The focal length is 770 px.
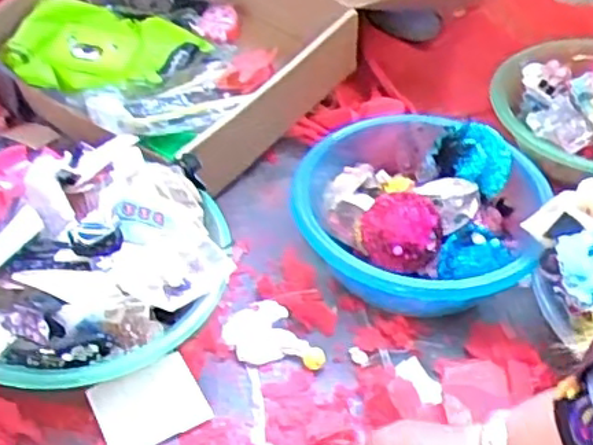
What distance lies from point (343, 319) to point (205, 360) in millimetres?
126

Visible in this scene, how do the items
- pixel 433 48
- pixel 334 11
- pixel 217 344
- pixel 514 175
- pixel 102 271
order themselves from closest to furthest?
pixel 102 271 < pixel 217 344 < pixel 514 175 < pixel 334 11 < pixel 433 48

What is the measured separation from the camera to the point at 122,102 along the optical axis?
776 millimetres

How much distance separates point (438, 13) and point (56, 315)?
0.639 metres

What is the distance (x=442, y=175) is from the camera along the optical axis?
2.332 feet

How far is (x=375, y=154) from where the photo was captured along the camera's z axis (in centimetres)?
76.4

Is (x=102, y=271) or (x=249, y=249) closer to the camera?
(x=102, y=271)

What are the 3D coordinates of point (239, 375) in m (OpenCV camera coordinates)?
(-0.046, 0.125, 0.622)

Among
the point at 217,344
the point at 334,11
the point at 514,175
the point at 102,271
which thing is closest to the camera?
the point at 102,271

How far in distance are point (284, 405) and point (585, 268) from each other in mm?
253

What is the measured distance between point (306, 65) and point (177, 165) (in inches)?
8.84

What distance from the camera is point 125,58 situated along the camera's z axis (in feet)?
2.754

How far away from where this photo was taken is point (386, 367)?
610 millimetres

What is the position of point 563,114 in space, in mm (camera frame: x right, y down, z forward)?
(272, -110, 778)

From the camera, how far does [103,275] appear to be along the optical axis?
0.566m

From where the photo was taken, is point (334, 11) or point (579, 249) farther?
point (334, 11)

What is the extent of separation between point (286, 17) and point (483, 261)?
401mm

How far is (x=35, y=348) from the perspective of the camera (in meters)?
0.540

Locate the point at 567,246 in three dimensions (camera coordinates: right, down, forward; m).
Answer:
(0.205, 0.018, 0.575)

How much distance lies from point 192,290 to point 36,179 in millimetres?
148

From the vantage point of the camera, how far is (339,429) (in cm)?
57.9

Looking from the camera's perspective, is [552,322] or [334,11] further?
[334,11]

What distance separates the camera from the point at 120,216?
0.590 metres
